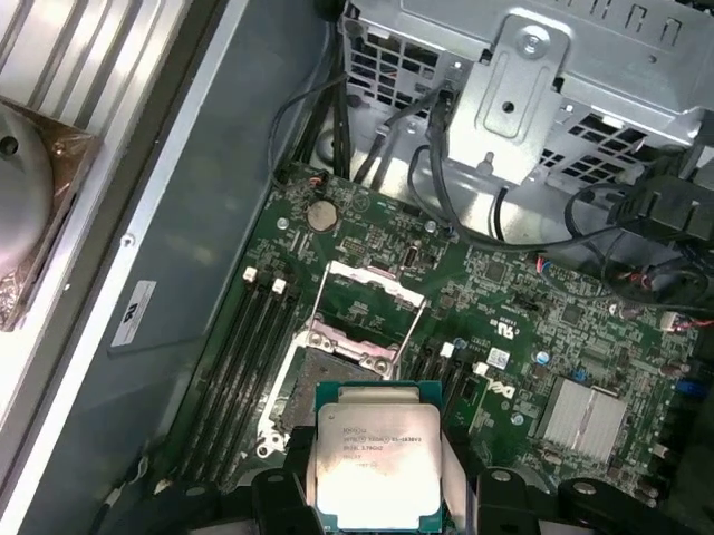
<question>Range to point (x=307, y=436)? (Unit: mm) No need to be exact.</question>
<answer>The depth is 149 mm.</answer>
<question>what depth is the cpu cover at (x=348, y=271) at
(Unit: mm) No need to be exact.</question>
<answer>Around 297 mm.</answer>
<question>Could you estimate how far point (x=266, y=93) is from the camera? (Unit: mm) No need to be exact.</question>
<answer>Somewhere near 230 mm.</answer>
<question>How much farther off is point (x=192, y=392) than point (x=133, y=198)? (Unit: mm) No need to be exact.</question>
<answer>141 mm farther.</answer>
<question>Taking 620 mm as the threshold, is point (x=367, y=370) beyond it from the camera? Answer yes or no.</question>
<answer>no</answer>
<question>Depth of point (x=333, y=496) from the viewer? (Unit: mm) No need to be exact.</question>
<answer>Point (x=333, y=496) sits about 154 mm away.</answer>
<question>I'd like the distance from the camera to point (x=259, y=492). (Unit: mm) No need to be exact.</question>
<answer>I'd estimate 102 mm.</answer>
